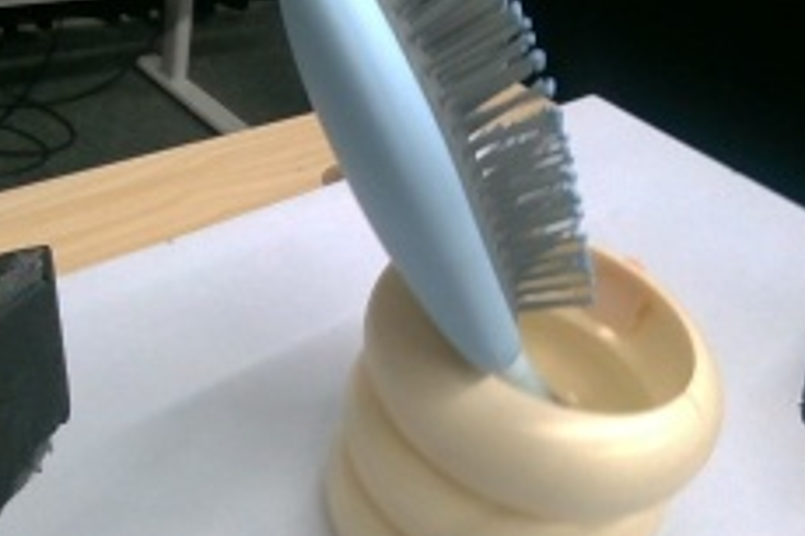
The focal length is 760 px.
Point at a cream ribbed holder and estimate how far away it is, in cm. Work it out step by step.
Pixel: (498, 492)
Endpoints: (349, 403), (683, 482)
Apparent span = √((683 − 349)² + (482 − 403)²) = 343 px
Actual span ≈ 9.2 cm
Distance from the camera = focal length × actual span / apparent span = 760 × 9.2 / 343 = 20.4 cm
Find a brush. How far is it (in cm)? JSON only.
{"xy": [414, 54], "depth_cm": 12.9}
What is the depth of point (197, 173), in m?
0.445
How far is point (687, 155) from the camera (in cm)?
54.7
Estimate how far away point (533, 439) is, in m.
0.180
